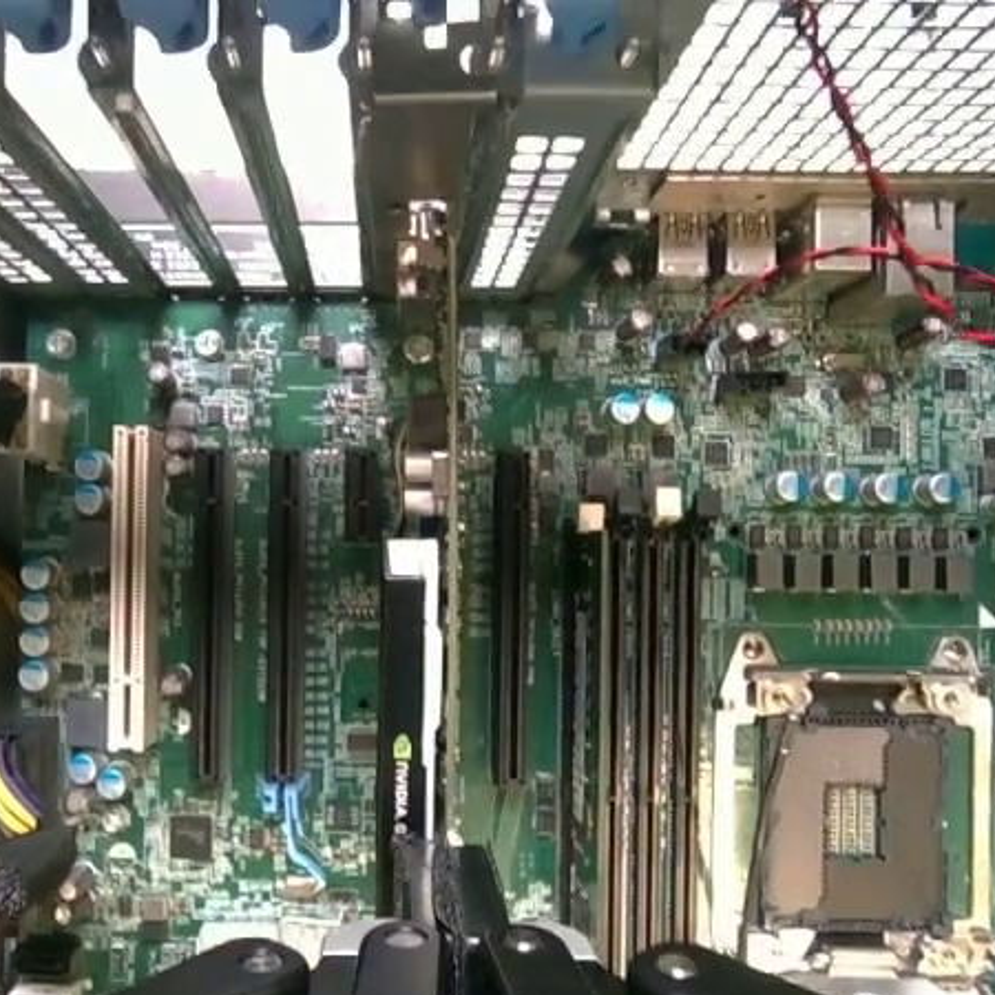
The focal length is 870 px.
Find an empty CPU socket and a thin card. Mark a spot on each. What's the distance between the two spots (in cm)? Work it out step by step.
Empty CPU socket: at (852, 819), depth ≈ 23.6 cm
Thin card: at (414, 686), depth ≈ 16.9 cm
Offset across the image ≈ 13.2 cm
Depth offset = 23.6 - 16.9 = 6.7 cm
Distance = √(offset across the image² + depth offset²) = √(13.2² + 6.7²) = 14.8 cm
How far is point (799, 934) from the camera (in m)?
0.23
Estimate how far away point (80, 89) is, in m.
0.14
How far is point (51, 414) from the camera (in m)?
0.23
